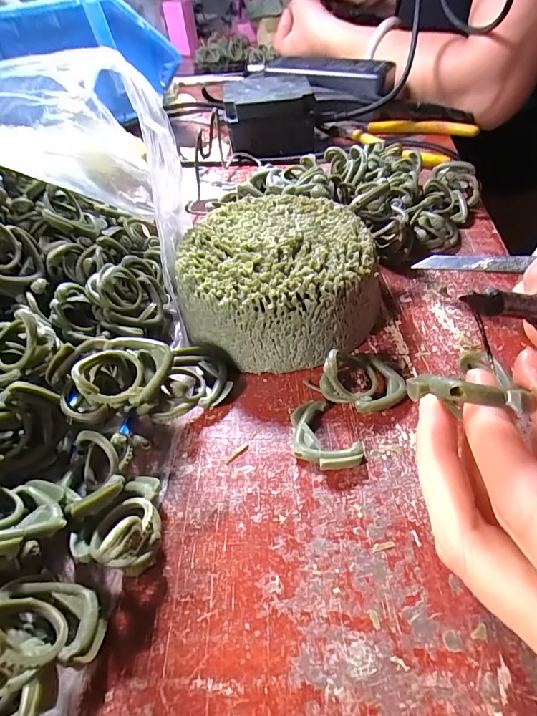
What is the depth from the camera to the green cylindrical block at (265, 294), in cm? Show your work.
Edge pixels: (175, 281), (379, 281)
Actual size across the line of sight ≈ 10.9 cm
Apparent size = 379 - 175 = 204 px
Focal length ≈ 400 px
Depth = focal length · actual size / apparent size = 400 · 10.9 / 204 = 21.4 cm
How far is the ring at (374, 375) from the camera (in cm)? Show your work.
Edge pixels: (319, 383), (406, 383)
Actual size across the line of sight ≈ 3.9 cm
Apparent size = 406 - 319 = 87 px
Depth = focal length · actual size / apparent size = 400 · 3.9 / 87 = 17.9 cm
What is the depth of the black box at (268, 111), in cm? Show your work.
Edge pixels: (224, 115), (314, 115)
Actual size across the line of sight ≈ 8.5 cm
Apparent size = 314 - 224 = 90 px
Depth = focal length · actual size / apparent size = 400 · 8.5 / 90 = 37.8 cm
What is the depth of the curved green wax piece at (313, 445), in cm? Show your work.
Edge pixels: (292, 447), (363, 447)
Actual size across the line of sight ≈ 3.0 cm
Apparent size = 363 - 292 = 71 px
Depth = focal length · actual size / apparent size = 400 · 3.0 / 71 = 16.9 cm
